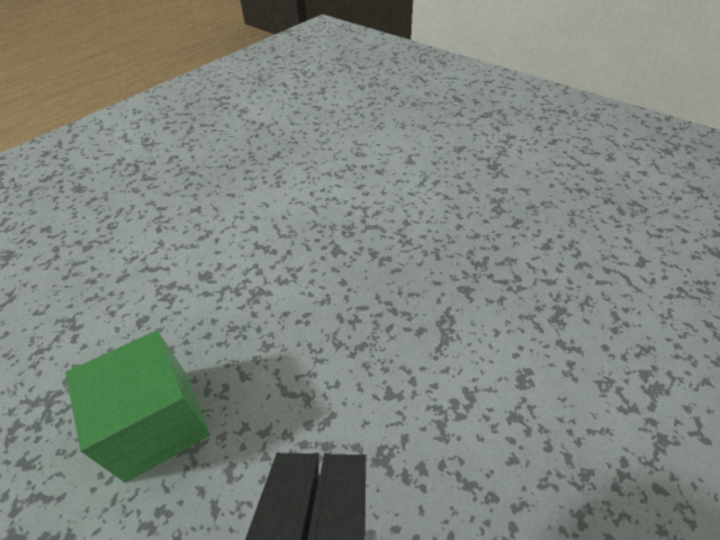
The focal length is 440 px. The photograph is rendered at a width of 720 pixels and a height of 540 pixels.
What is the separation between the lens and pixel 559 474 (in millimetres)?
146

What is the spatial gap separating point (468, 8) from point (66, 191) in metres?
0.468

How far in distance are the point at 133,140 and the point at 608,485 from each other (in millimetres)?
315

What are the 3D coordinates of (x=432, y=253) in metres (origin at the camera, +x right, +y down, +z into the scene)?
(0.035, -0.008, 0.215)

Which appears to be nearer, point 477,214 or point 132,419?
point 132,419

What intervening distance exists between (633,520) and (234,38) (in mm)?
2334

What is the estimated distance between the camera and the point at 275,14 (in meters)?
1.987

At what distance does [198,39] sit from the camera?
6.749 feet

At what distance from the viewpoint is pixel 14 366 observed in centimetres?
18.0

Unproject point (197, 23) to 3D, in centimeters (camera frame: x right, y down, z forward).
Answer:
(-81.0, -123.1, 220.1)

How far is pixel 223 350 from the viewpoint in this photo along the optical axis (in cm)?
18.2

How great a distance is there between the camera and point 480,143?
0.909 feet

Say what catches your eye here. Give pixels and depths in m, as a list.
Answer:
- block [134,407]: 0.134 m

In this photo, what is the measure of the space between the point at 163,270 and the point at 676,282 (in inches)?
9.35

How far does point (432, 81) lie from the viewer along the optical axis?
1.096ft

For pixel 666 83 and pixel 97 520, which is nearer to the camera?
pixel 97 520

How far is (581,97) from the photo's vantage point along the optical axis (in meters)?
0.312

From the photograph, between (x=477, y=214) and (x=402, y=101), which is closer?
(x=477, y=214)
